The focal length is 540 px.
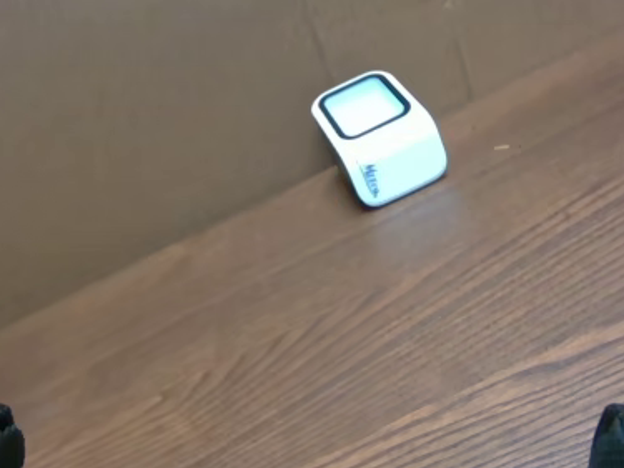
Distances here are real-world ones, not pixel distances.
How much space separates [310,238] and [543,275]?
8.60 inches

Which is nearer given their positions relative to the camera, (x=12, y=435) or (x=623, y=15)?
(x=12, y=435)

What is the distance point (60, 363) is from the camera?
492 millimetres

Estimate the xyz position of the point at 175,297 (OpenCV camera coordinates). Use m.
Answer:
(-0.132, 0.061, 0.516)

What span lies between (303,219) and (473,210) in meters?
0.17

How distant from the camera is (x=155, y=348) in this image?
1.484 ft

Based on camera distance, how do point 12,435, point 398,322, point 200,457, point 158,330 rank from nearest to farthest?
point 12,435
point 200,457
point 398,322
point 158,330

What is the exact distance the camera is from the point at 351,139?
49.7 cm

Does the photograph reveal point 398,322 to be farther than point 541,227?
No

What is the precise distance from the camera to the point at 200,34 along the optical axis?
1.826ft

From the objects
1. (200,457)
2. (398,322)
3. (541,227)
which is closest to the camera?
(200,457)

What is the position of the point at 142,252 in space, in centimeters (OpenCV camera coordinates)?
(-20.8, 2.3, 65.1)

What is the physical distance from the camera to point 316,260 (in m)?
0.47

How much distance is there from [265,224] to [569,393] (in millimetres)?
361

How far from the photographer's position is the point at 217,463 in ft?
1.05

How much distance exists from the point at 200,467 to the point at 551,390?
205 mm

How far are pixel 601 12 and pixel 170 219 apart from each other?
554mm

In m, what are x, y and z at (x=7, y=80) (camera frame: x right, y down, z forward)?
(-0.313, -0.157, 0.539)

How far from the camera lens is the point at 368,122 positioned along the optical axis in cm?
50.7

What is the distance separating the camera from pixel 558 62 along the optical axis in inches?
25.00

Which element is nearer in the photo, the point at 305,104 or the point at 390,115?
the point at 390,115

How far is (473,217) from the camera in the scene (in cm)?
43.9

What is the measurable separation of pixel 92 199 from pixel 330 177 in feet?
0.90
